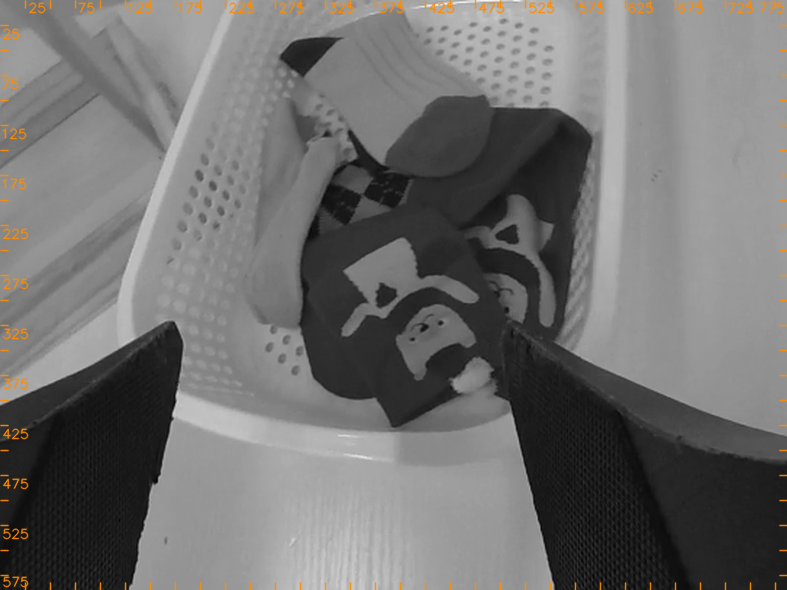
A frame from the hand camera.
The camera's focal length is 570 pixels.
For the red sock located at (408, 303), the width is 0.109 meters.
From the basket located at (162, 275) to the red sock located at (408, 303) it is 0.138 meters.
